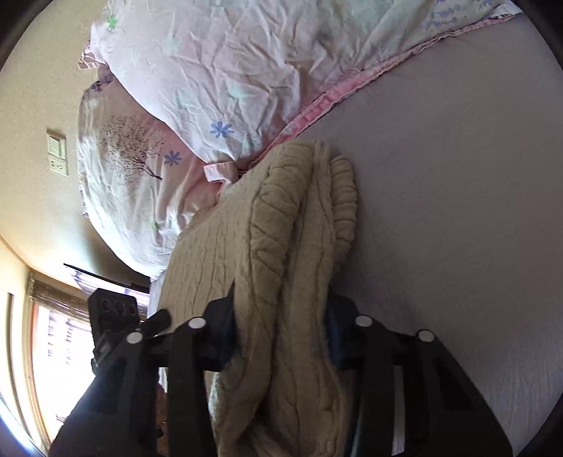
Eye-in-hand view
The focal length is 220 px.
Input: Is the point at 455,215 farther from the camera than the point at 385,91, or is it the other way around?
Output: The point at 385,91
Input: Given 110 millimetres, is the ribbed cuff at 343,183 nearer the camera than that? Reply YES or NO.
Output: NO
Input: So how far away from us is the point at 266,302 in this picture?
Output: About 95 millimetres
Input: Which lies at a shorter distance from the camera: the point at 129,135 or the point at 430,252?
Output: The point at 430,252
